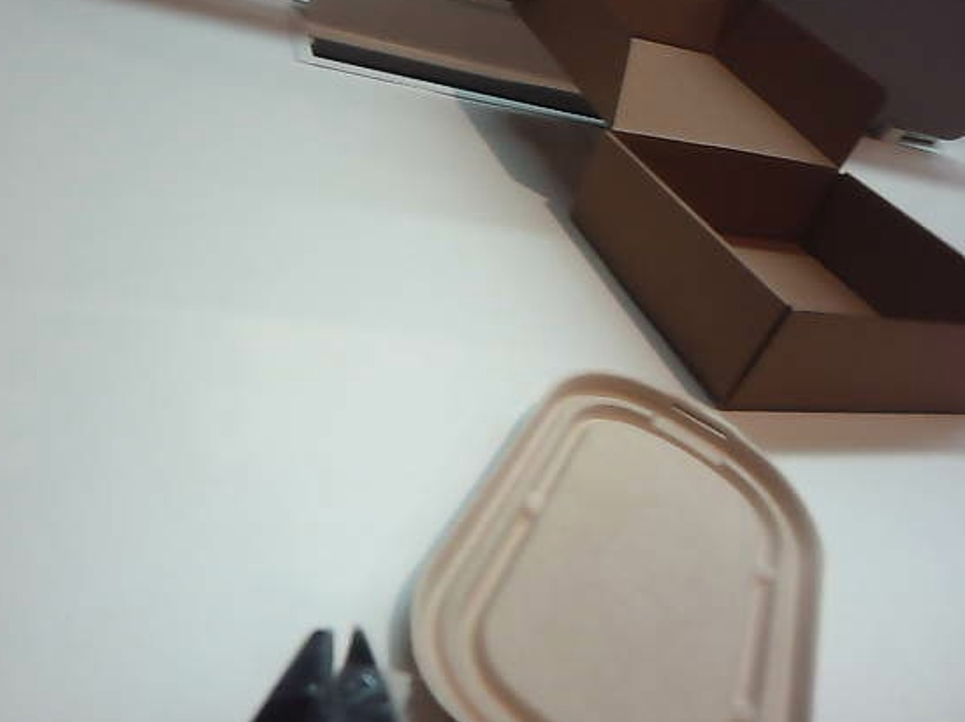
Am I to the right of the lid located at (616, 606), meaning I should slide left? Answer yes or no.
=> no
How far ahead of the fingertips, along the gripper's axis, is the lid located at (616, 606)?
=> 130 millimetres
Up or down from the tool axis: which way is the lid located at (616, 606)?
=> down
